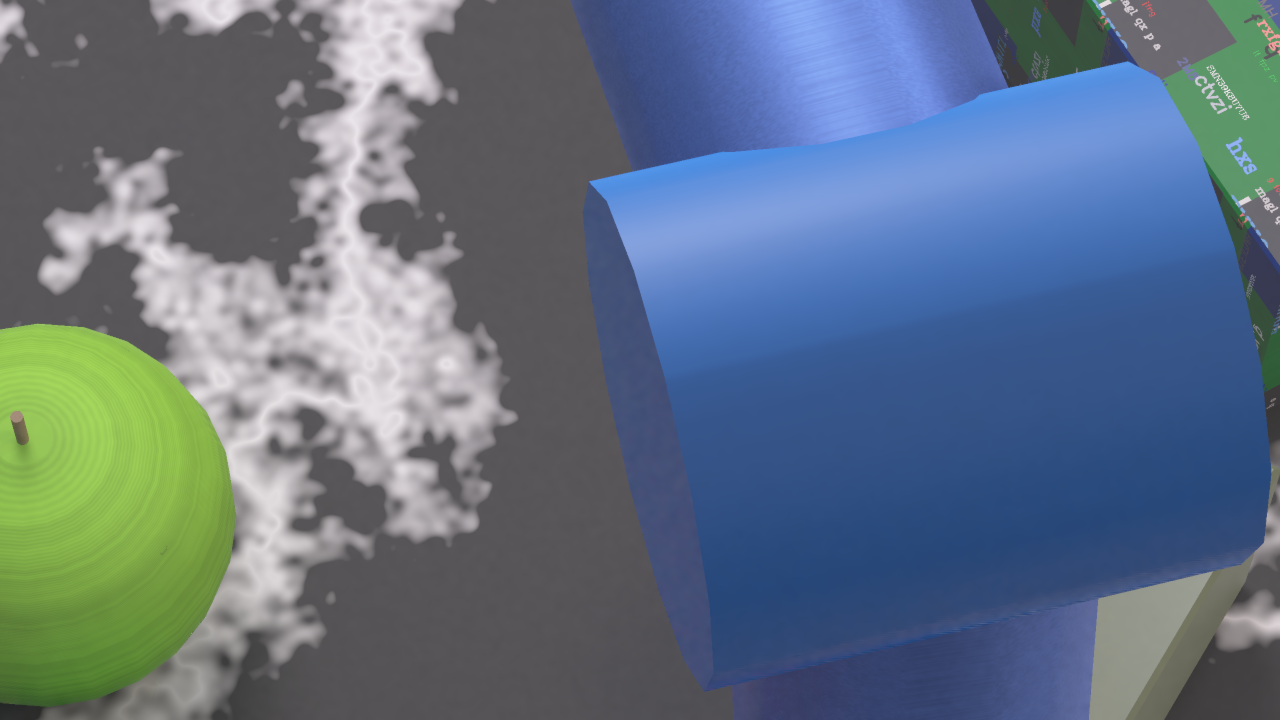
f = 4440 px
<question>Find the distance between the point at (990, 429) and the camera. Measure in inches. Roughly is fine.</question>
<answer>19 in</answer>
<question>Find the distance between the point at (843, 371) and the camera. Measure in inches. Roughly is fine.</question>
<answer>19 in</answer>
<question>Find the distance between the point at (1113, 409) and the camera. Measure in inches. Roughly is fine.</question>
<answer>19 in</answer>
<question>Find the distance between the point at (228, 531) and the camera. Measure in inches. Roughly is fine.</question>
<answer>35 in</answer>
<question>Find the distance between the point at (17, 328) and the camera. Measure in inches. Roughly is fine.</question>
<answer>35 in</answer>
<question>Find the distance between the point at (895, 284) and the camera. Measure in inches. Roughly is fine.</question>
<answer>19 in</answer>
